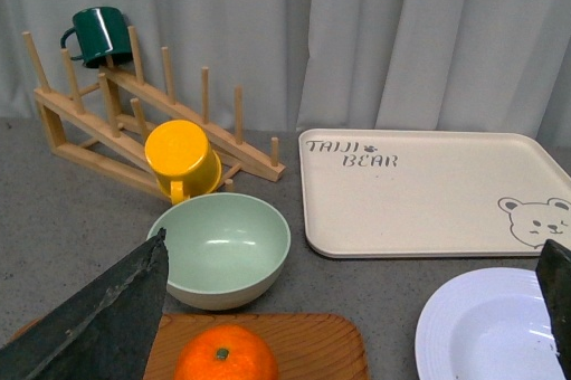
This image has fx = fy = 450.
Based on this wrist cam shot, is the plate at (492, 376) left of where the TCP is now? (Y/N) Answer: N
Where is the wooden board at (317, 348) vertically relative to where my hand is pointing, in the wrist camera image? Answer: 261 millimetres down
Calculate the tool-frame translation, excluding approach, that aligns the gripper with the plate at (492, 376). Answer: 148 millimetres to the right, 277 millimetres down
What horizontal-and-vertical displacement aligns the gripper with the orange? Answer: 65 millimetres to the left, 196 millimetres down
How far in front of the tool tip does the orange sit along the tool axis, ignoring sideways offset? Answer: 107 millimetres
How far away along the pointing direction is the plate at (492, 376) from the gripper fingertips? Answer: 163 millimetres
